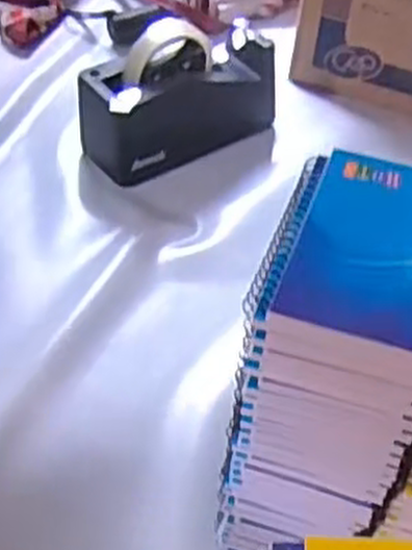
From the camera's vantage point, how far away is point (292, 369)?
0.404m

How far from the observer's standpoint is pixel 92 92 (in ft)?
2.617

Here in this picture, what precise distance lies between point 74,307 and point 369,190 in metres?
0.343

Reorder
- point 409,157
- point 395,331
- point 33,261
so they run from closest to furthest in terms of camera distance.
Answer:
point 395,331, point 33,261, point 409,157

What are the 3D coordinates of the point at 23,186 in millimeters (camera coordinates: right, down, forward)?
(-175, -82, 808)

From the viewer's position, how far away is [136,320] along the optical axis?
2.333 ft

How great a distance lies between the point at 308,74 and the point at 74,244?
34.8 cm

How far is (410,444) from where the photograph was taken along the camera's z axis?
414 mm

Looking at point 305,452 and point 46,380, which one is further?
point 46,380

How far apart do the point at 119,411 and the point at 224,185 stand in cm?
29.1

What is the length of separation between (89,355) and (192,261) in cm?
13.4

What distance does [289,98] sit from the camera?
0.944m

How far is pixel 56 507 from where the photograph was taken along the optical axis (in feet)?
1.908

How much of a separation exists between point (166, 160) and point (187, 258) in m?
0.126

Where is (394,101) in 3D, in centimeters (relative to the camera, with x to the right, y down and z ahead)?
(20.4, -18.4, 94.6)

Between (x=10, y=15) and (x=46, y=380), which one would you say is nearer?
(x=46, y=380)

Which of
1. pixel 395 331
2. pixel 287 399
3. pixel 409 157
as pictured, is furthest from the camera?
pixel 409 157

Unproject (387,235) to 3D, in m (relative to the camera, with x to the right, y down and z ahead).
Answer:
(0.091, -0.018, 0.427)

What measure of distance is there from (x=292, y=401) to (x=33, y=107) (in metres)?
0.565

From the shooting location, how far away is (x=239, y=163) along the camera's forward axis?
34.18 inches

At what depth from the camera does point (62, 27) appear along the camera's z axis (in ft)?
3.264

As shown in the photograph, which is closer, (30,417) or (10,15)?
(30,417)

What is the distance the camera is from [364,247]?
0.421m
